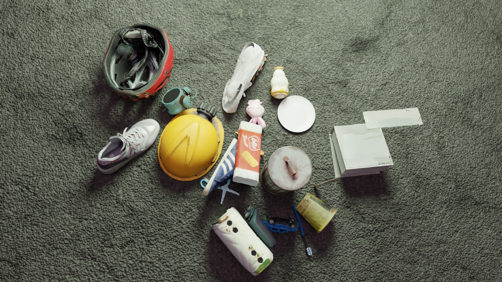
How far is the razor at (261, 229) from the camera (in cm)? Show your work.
Opposite edges: (247, 208), (271, 247)
True size parallel to the image plane ≈ 14.2 cm
Size in the image = sqrt((271 - 247)^2 + (247 - 208)^2) = 46 px
Focal length ≈ 360 px
Distance from the camera = focal length * true size / size in the image = 360 * 14.2 / 46 = 111.1 cm
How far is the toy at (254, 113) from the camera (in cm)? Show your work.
Opposite edges: (259, 100), (262, 128)
True size parallel to the image plane ≈ 9.6 cm
Size in the image = sqrt((262 - 259)^2 + (128 - 100)^2) = 28 px
Distance from the camera = focal length * true size / size in the image = 360 * 9.6 / 28 = 123.4 cm
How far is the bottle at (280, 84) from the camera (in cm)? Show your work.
Opposite edges: (279, 66), (279, 99)
True size parallel to the image plane ≈ 11.5 cm
Size in the image = 99 - 66 = 33 px
Distance from the camera = focal length * true size / size in the image = 360 * 11.5 / 33 = 125.5 cm
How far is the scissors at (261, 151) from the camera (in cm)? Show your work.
Opposite edges: (236, 130), (264, 155)
True size parallel to the image plane ≈ 12.5 cm
Size in the image = sqrt((264 - 236)^2 + (155 - 130)^2) = 38 px
Distance from the camera = focal length * true size / size in the image = 360 * 12.5 / 38 = 118.4 cm
